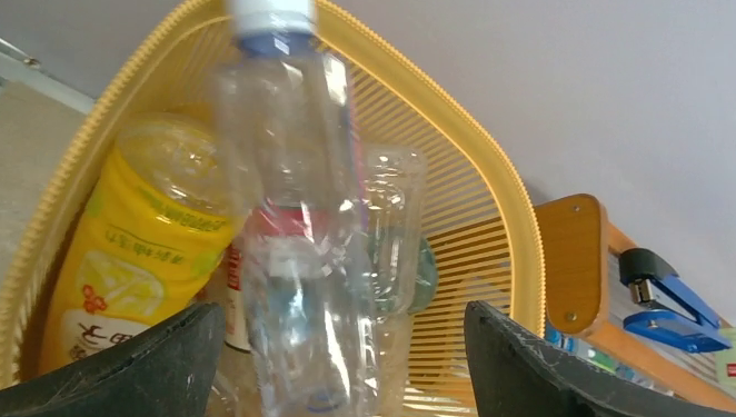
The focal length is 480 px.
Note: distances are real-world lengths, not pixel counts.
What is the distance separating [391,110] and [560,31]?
4.39 inches

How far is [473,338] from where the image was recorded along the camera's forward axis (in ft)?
0.440

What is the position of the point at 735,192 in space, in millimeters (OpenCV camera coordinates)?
(296, -12, 384)

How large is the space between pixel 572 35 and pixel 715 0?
0.234ft

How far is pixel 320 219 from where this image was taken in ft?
0.690

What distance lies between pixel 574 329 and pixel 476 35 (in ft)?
0.662

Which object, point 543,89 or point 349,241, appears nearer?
point 349,241

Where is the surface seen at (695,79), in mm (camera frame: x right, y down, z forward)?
(204, -80, 300)

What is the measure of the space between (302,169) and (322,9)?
3.24 inches

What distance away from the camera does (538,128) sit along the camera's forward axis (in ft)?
1.173

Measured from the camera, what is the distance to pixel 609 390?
77 millimetres

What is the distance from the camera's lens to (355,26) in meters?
0.240

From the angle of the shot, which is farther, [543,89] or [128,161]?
[543,89]

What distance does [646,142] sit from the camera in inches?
13.86

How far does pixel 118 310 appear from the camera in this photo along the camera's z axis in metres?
0.214

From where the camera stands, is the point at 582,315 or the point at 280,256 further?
the point at 582,315

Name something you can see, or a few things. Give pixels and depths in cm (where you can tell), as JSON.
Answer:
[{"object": "yellow-labelled bottle", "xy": [127, 271], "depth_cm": 20.9}, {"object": "clear bottle", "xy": [299, 238]}]

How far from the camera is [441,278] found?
0.344 m
